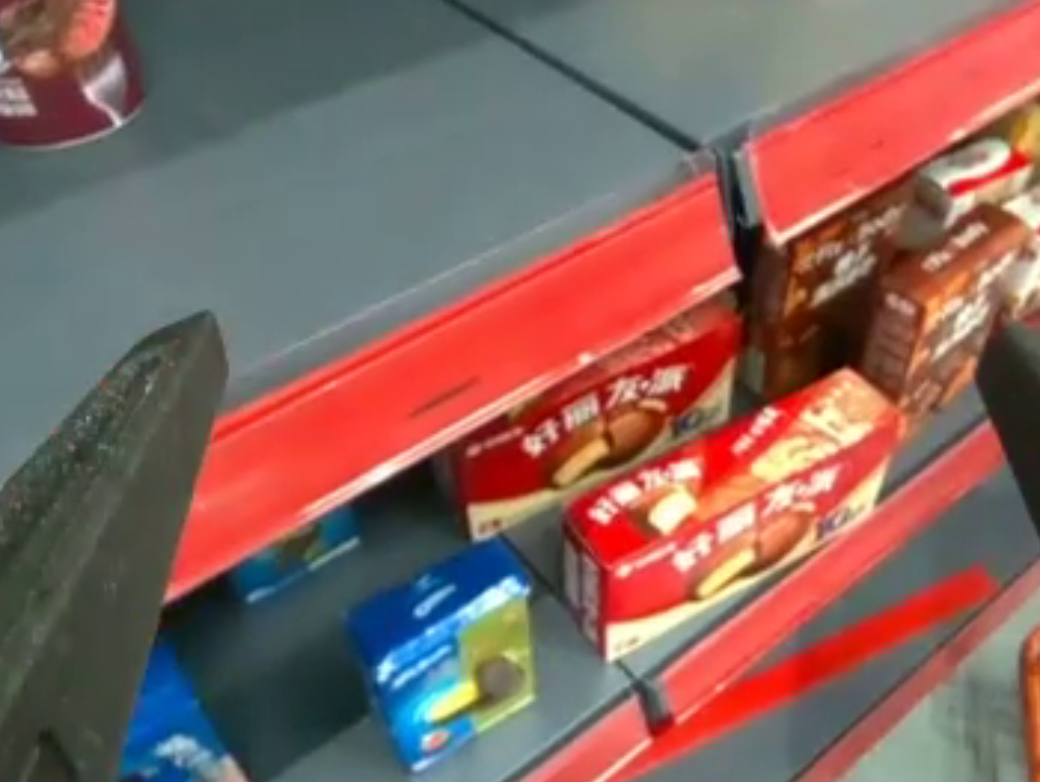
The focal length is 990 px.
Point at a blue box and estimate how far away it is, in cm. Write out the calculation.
Pixel: (441, 658)
Edges: (372, 698), (529, 609)
Size in the image = sqrt((529 - 372)^2 + (698 - 609)^2) = 180 px
Physical size ≈ 9.8 cm
Depth = focal length * physical size / size in the image = 990 * 9.8 / 180 = 53.9 cm
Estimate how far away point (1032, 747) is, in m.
0.95
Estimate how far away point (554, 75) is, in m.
0.37
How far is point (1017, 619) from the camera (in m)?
1.13
